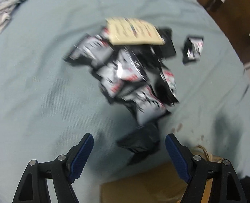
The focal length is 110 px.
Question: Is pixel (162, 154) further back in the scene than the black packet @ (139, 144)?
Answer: Yes

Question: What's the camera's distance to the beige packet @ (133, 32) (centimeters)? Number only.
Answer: 12.9

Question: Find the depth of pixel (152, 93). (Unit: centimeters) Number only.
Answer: 13.7

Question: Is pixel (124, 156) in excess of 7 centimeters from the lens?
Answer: Yes

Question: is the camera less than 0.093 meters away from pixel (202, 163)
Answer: Yes

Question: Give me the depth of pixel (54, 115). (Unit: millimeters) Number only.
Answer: 131

